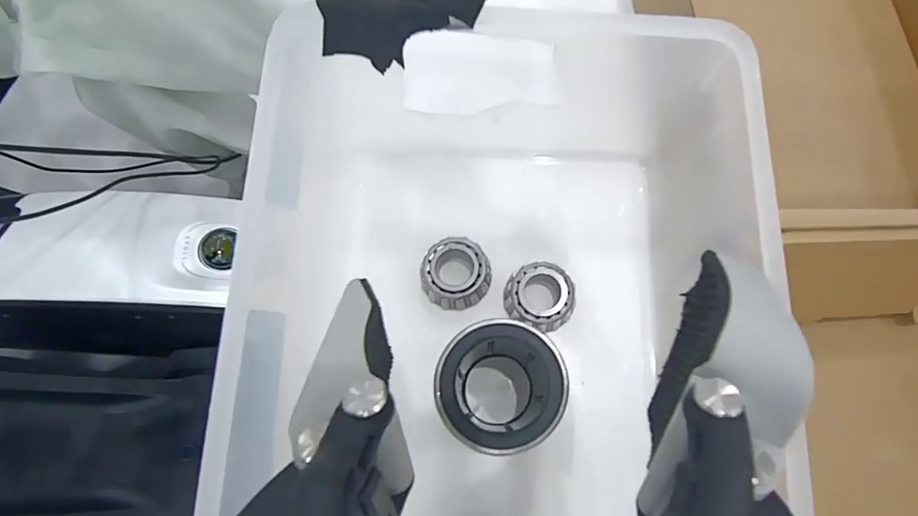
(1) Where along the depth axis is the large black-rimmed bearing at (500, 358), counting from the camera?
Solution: Around 7.7 inches
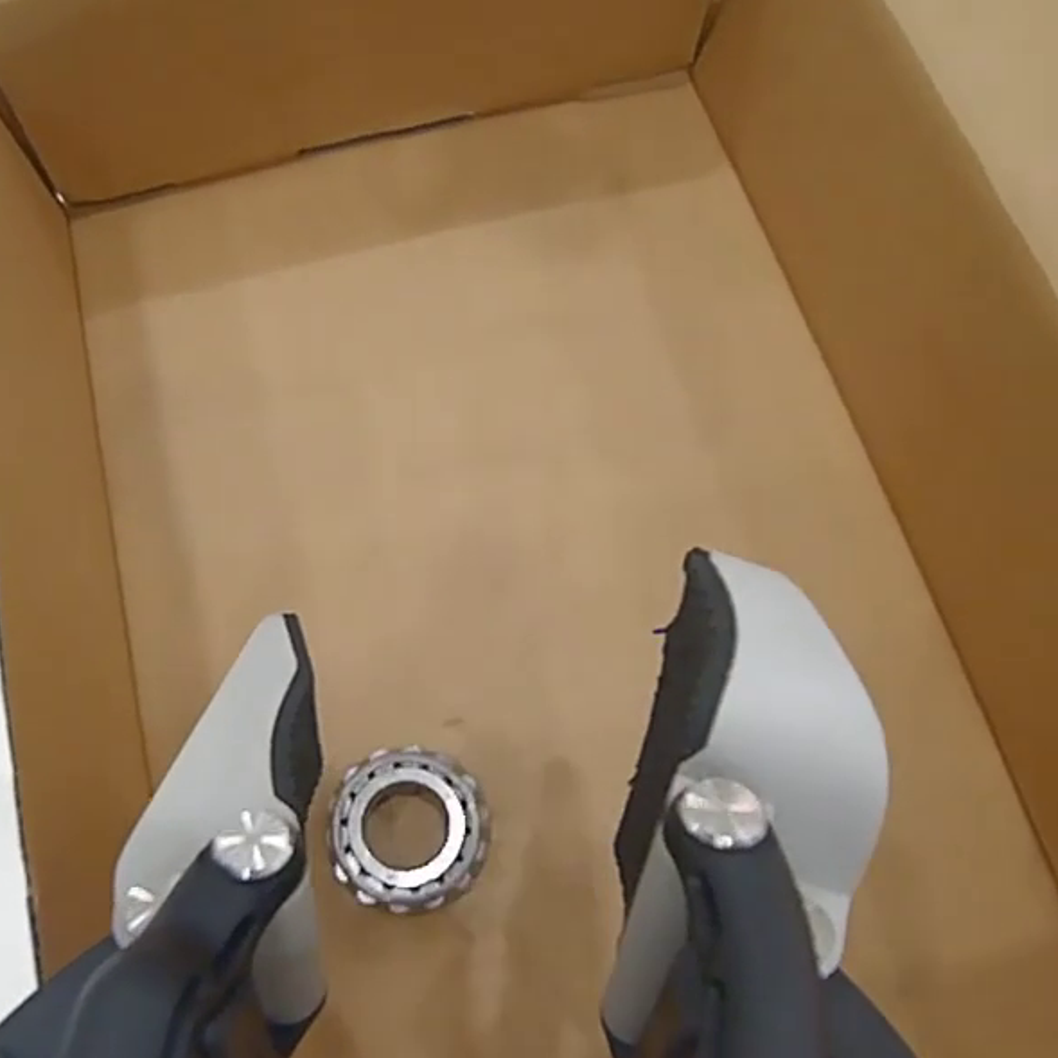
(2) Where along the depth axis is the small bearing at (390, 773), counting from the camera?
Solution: Around 7.5 inches
